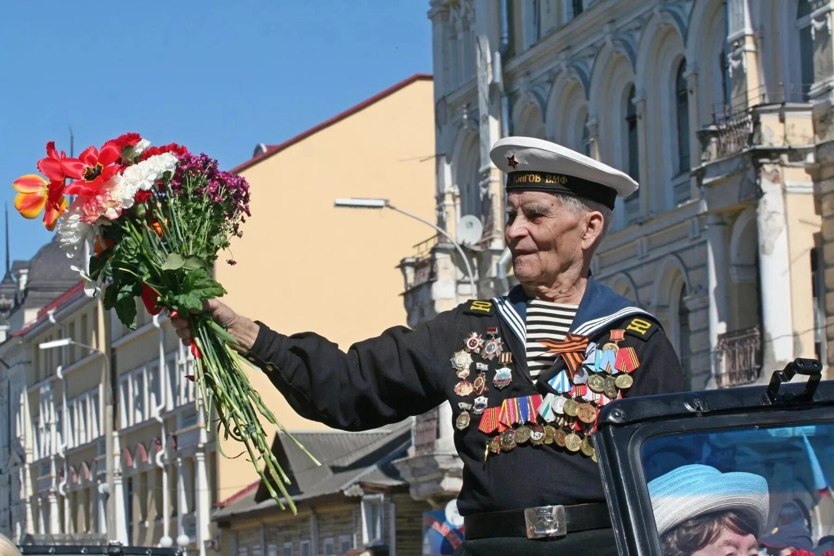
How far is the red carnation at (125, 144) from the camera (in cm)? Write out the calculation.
Edges: (109, 142), (139, 133)
True size ~ 9.0 cm
Size in pixels = sqrt((139 - 109)**2 + (142 - 133)**2) = 31 px
Focal length ~ 1700 px
Distance = focal length * true size / size in pixels = 1700 * 9.0 / 31 = 493.5 cm
